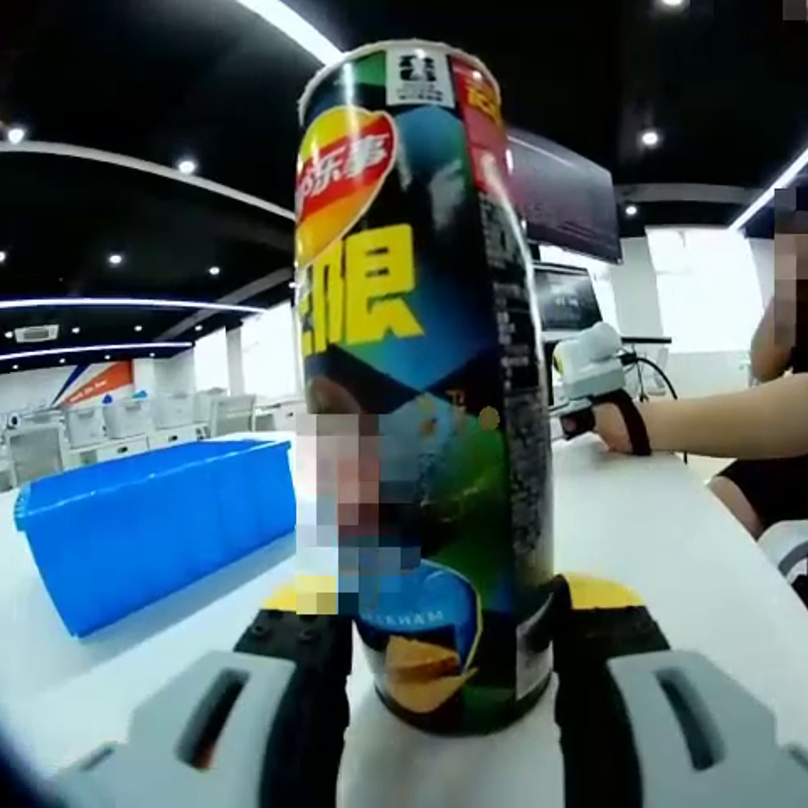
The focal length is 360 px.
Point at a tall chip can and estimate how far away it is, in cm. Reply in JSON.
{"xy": [425, 379], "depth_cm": 6.3}
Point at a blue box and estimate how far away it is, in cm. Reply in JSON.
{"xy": [177, 529], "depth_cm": 15.9}
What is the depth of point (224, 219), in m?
2.767
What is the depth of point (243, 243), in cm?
337.5
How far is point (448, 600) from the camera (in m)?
0.068
